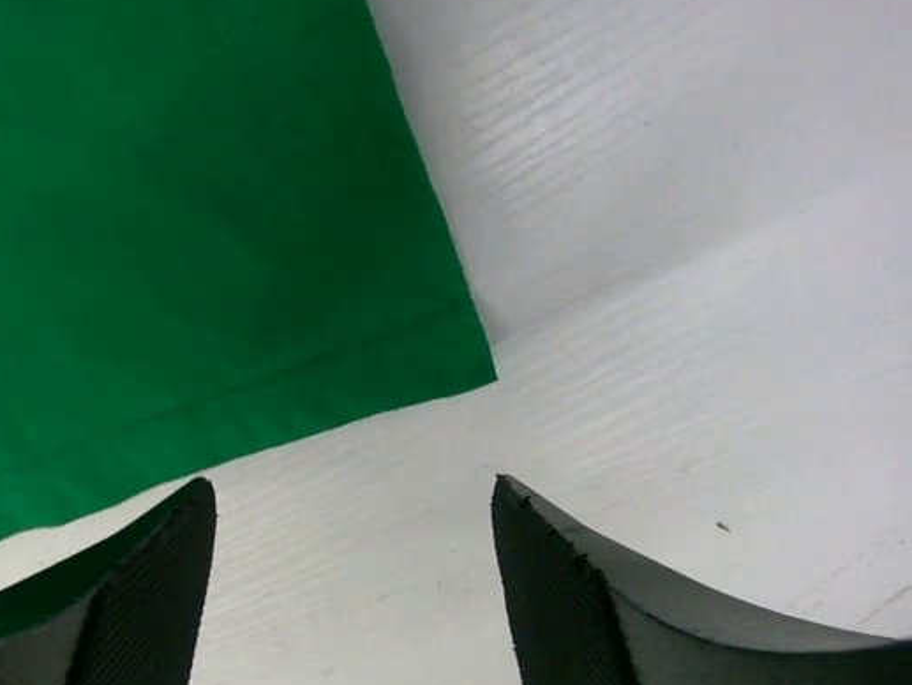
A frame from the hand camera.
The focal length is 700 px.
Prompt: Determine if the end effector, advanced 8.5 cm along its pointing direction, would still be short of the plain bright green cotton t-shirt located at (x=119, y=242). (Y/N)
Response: N.

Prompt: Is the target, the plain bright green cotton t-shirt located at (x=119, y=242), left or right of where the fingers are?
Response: Left.

